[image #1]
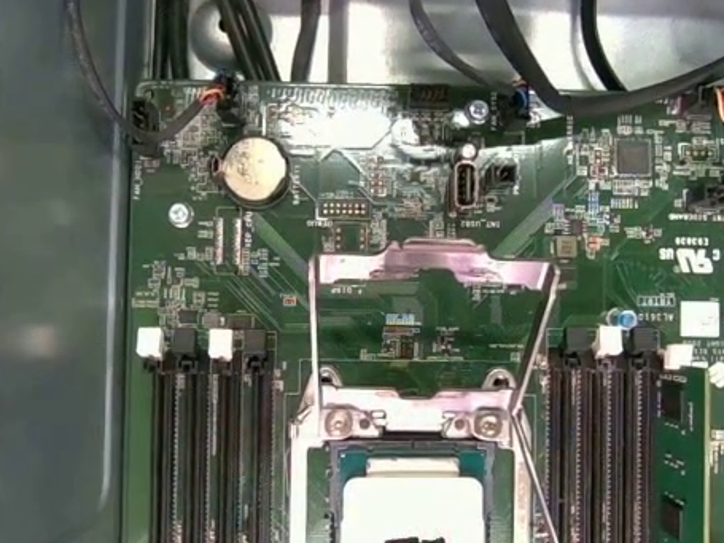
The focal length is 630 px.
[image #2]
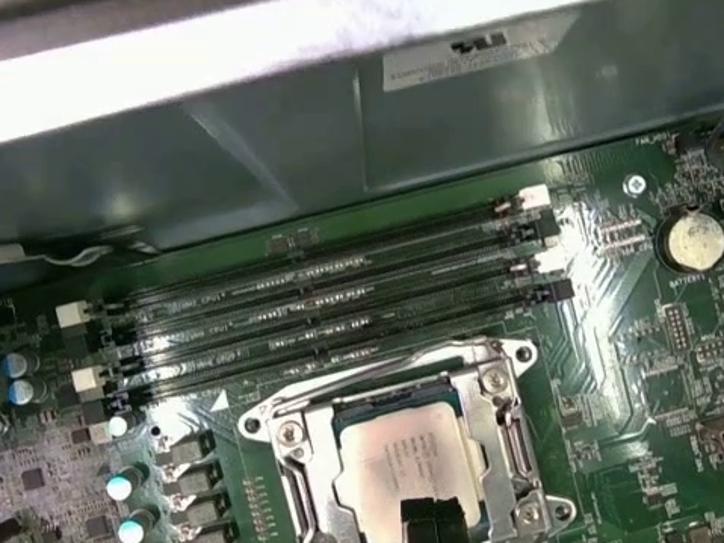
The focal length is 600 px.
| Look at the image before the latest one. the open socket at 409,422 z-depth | 19.2 centimetres. |
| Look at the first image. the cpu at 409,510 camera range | 18.7 centimetres. |
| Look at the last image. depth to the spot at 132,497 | 20.1 centimetres. |
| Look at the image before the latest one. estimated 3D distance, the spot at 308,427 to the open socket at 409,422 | 3.2 centimetres. |
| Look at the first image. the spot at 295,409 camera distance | 19.7 centimetres. |
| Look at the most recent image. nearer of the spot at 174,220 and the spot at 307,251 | The spot at 174,220. |
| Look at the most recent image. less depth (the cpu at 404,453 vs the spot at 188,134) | The spot at 188,134. |
